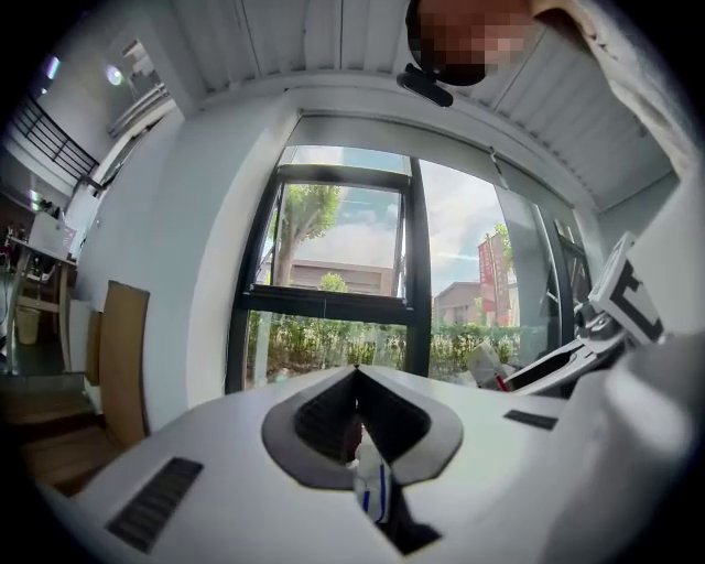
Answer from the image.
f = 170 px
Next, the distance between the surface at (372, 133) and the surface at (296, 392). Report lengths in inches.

About 56.9 in apart.

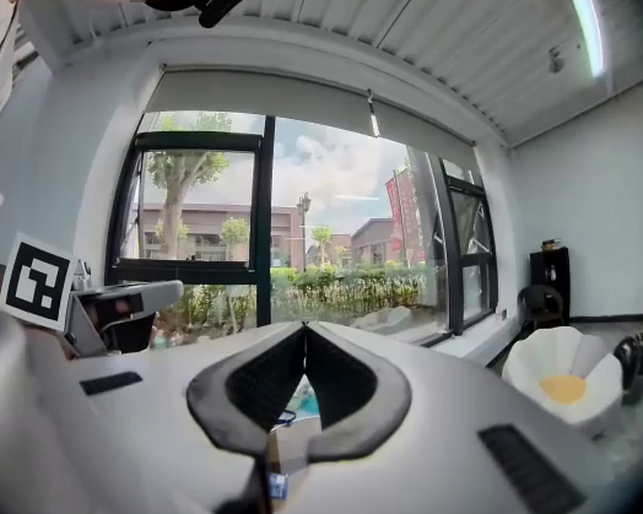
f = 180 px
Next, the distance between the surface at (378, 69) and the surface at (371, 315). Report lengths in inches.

About 78.5 in apart.

